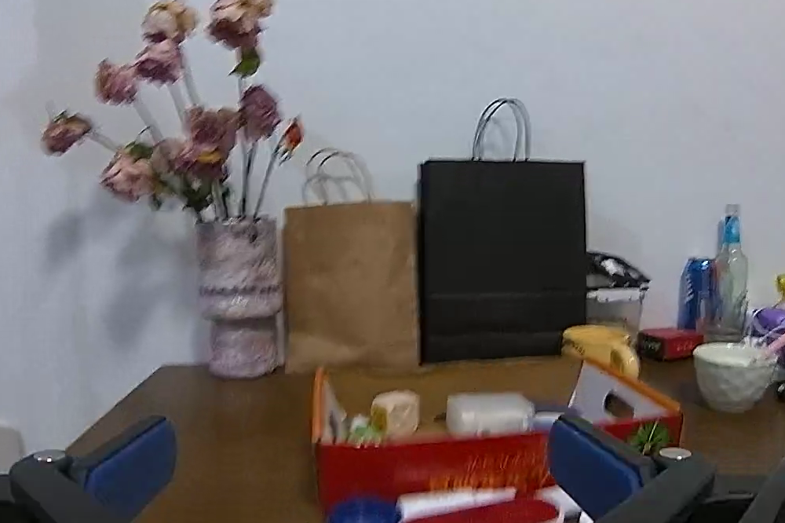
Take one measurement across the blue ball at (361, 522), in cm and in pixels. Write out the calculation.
Real size ~ 5.4 cm
Edges: (326, 522), (399, 522)
Apparent size = 399 - 326 = 73 px
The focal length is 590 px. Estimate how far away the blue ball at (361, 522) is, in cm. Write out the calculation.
Distance from the camera = focal length * real size / apparent size = 590 * 5.4 / 73 = 43.6 cm
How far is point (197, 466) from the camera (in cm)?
55.7
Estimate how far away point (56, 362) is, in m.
0.993
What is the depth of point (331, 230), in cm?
92.2
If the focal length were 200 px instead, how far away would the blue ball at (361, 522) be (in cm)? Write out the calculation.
Distance from the camera = focal length * real size / apparent size = 200 * 5.4 / 73 = 14.8 cm
